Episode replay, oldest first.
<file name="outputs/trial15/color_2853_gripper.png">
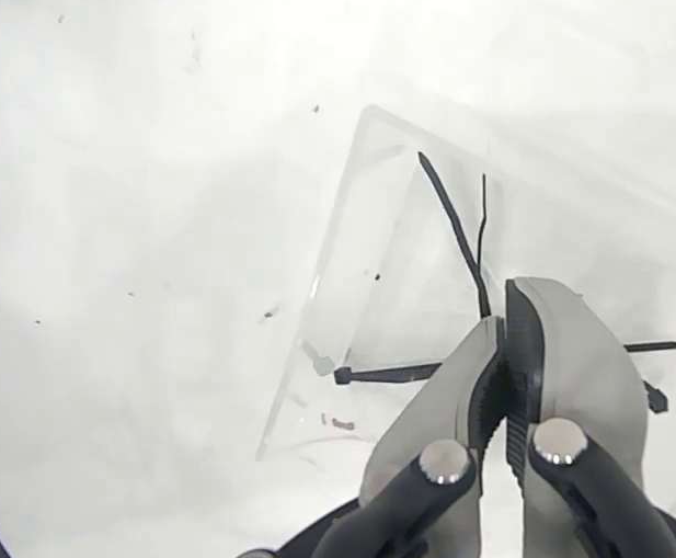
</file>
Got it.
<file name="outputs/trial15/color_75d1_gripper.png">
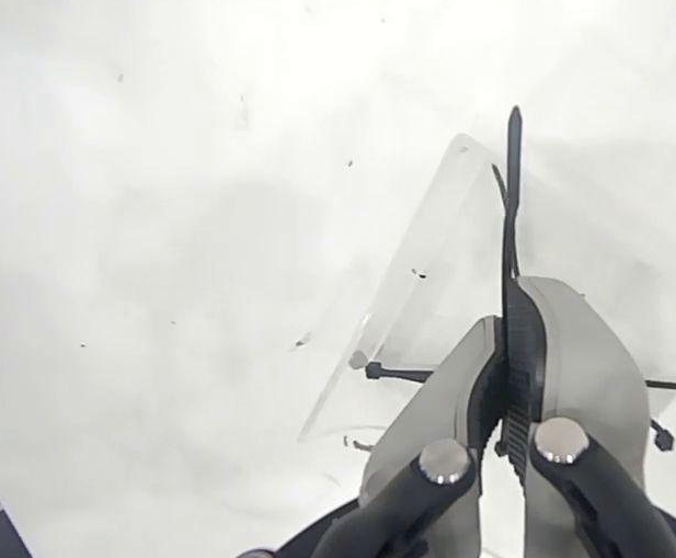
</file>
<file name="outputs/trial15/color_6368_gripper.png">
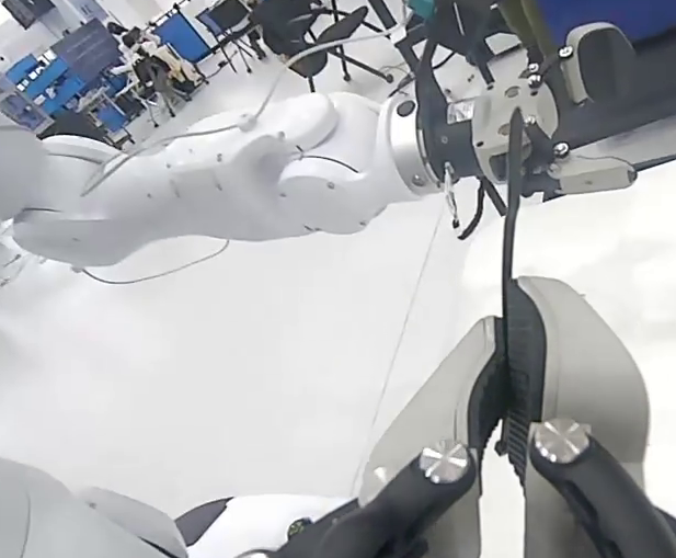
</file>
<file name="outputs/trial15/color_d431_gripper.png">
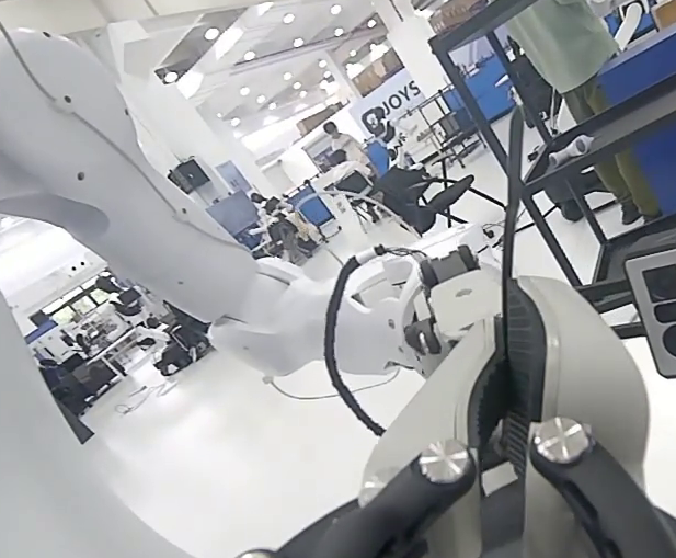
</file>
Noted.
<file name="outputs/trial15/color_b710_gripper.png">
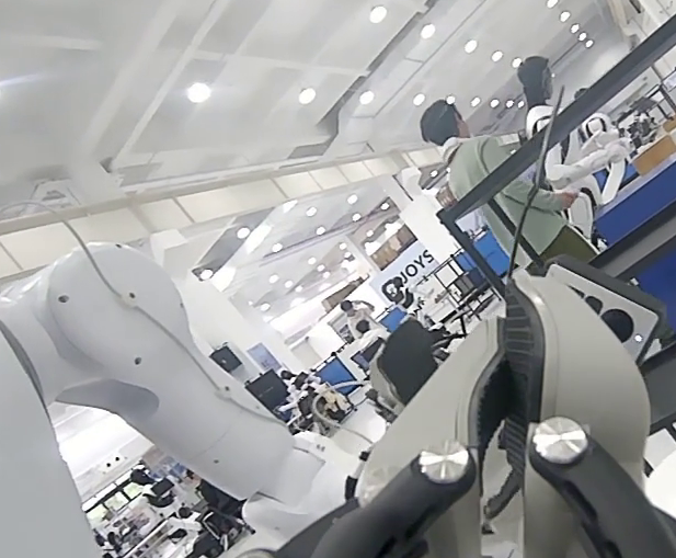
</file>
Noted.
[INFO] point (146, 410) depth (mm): 511
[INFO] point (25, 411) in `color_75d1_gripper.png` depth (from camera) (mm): 262
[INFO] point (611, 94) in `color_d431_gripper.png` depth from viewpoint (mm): 1396
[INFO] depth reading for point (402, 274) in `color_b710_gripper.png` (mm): 5727
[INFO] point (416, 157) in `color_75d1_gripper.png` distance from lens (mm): 147
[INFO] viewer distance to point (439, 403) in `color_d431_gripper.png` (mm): 98
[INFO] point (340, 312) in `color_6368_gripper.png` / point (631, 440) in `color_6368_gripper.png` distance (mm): 1784
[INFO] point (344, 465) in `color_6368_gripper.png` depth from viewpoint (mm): 1386
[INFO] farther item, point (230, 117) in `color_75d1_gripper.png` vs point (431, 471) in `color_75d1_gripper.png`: point (230, 117) in `color_75d1_gripper.png`
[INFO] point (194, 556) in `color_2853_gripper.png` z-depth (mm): 236
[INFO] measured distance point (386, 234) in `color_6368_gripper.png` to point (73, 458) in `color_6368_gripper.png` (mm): 1478
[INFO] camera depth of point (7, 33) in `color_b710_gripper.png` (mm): 3914
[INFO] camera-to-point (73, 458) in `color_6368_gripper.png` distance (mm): 2232
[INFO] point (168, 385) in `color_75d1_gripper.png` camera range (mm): 218
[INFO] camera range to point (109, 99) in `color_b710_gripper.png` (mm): 4626
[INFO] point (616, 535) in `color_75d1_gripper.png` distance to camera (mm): 61
